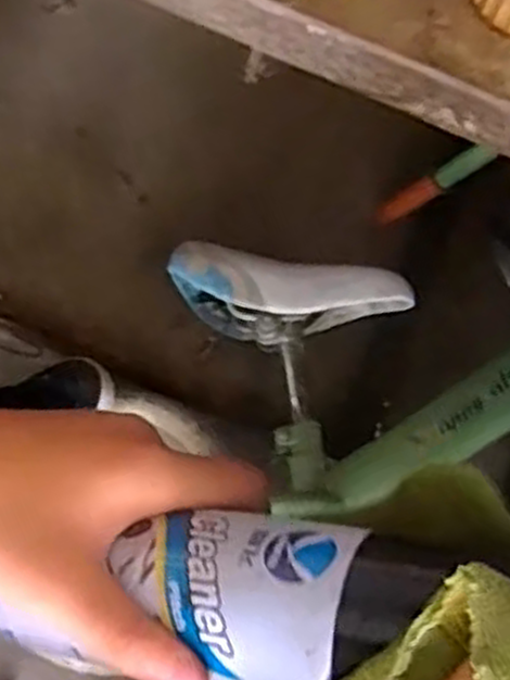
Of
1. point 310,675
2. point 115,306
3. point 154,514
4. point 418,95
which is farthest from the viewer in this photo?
point 115,306

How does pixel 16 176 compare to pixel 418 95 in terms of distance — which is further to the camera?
pixel 16 176

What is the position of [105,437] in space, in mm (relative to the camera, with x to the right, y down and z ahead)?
(-54, 35, 304)

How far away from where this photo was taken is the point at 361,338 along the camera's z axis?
38.48 inches

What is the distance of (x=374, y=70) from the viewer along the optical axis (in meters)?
0.326

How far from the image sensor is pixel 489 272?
93.7 centimetres

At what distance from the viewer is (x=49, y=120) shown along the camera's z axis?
0.949 meters

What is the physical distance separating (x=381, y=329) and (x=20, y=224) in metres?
0.408

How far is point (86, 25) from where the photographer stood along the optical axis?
973 millimetres

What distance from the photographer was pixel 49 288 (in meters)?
0.905

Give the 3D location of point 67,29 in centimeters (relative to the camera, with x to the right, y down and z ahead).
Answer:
(-21.0, -33.8, 97.4)

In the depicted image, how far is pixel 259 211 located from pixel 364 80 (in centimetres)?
62.0

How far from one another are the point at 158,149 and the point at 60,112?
118mm

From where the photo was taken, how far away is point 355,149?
942mm

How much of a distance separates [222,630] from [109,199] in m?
0.720

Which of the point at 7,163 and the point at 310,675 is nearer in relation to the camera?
the point at 310,675

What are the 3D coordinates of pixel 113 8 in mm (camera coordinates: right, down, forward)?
(-158, -358, 973)

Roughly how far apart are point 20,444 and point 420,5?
0.215m

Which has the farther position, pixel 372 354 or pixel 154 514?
pixel 372 354

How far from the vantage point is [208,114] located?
3.095ft

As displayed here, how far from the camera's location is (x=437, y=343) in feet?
3.126

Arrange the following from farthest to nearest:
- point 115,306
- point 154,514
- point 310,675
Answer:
point 115,306
point 154,514
point 310,675

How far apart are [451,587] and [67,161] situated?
0.795m
